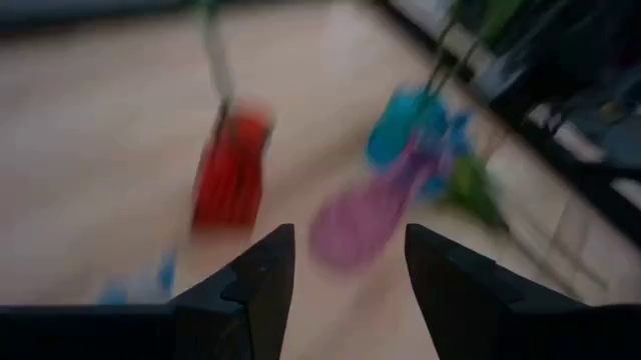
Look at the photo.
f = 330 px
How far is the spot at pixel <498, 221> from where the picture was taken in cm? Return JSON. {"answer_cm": 40.2}
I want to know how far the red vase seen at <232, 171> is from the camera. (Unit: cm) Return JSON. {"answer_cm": 22.7}
